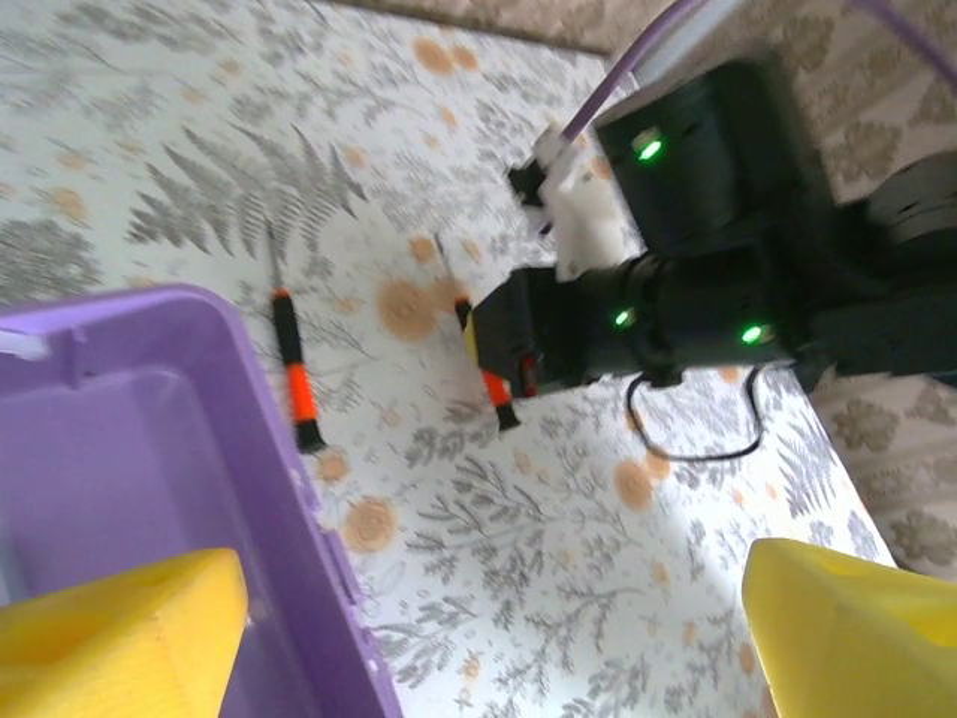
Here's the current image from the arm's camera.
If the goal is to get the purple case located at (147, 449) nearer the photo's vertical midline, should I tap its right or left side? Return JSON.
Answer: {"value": "left"}
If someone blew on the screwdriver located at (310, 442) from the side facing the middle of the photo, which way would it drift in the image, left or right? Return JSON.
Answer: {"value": "left"}
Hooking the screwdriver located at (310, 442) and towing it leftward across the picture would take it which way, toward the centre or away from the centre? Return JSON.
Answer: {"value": "away from the centre"}
